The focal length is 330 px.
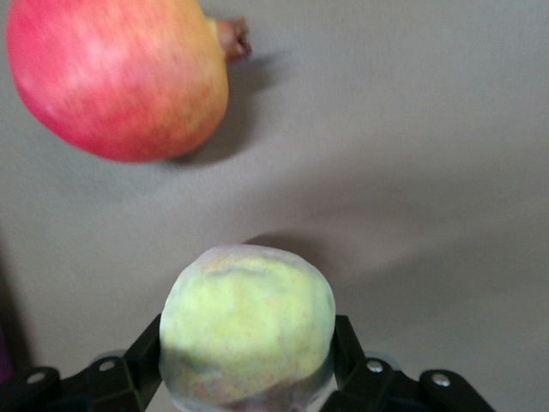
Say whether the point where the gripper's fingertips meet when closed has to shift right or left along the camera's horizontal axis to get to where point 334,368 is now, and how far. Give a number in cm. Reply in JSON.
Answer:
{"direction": "right", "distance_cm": 3.4}

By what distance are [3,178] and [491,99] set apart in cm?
26.2

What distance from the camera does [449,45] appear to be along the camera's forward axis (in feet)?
0.53

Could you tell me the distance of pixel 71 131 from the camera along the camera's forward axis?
0.12 metres

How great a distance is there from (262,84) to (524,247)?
160 millimetres

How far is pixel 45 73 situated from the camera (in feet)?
0.34

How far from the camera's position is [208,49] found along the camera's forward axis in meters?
0.12

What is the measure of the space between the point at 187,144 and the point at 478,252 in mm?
155

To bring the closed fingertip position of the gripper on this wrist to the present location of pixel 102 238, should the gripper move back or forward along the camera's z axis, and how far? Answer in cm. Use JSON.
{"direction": "forward", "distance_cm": 2.1}

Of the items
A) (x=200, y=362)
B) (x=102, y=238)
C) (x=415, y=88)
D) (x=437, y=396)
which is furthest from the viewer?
(x=102, y=238)

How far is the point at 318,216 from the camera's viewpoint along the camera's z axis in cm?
17.6

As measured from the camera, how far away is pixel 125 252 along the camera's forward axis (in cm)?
18.5

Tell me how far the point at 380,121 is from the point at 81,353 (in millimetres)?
215

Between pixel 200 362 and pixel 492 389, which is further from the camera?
pixel 492 389

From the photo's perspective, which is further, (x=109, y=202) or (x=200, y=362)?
(x=109, y=202)

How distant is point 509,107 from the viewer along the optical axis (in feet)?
0.53

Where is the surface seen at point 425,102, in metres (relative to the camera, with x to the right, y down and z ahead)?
(0.074, -0.052, 0.165)

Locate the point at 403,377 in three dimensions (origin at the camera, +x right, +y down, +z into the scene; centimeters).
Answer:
(4.3, 5.8, 11.2)

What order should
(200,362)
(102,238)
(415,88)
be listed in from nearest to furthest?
1. (200,362)
2. (415,88)
3. (102,238)

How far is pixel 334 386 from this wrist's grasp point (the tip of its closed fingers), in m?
0.06

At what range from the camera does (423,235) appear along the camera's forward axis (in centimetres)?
17.4

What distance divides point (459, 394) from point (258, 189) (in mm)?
120

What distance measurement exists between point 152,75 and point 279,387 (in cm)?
11.4

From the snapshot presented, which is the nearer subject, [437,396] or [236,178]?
[437,396]

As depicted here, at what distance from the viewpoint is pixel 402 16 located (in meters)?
0.16

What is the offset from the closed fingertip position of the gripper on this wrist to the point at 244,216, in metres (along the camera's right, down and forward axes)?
(-0.007, -0.055, 0.014)

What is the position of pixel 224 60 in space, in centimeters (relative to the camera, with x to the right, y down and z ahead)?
(-2.1, -5.8, 13.1)
